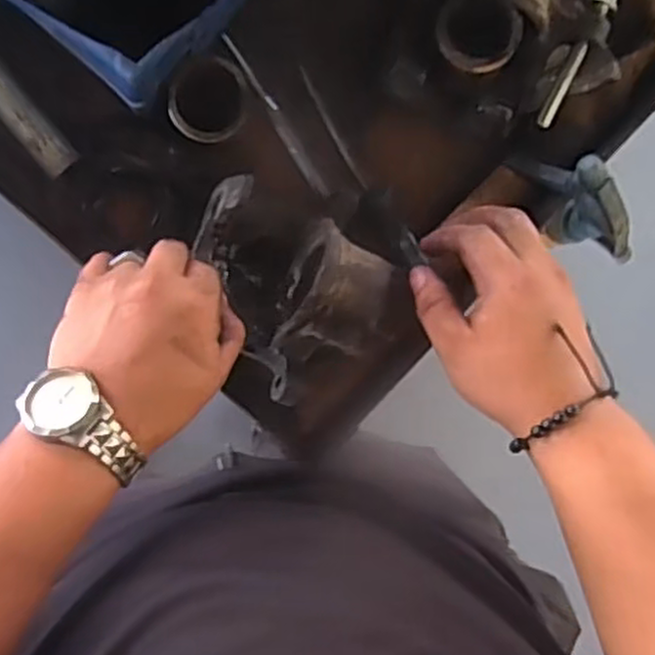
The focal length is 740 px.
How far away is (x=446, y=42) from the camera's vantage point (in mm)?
493

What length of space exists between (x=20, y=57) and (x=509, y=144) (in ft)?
1.094

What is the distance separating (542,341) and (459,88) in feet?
0.651

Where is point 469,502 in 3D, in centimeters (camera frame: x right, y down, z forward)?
(10.3, 13.4, 56.6)

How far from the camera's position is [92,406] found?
0.342 m

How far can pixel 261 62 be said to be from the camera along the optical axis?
1.747ft

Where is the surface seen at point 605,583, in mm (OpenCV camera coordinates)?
(138, 131, 387)

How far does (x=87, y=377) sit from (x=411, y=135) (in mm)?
302

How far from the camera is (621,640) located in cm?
37.8

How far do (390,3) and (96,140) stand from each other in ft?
0.688

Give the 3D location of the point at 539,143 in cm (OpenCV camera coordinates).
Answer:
(13.9, -12.2, 54.5)

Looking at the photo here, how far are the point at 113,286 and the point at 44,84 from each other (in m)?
0.186

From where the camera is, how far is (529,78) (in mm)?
523

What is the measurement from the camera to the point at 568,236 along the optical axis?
0.549 metres

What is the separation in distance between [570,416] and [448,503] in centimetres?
16.4

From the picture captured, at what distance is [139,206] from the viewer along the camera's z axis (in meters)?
0.484

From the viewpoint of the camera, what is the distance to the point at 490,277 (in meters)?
0.424

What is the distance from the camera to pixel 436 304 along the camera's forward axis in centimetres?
44.1
